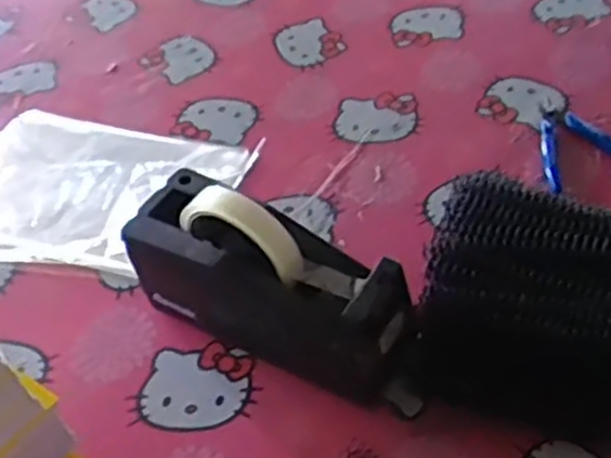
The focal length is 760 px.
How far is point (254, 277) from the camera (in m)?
0.500
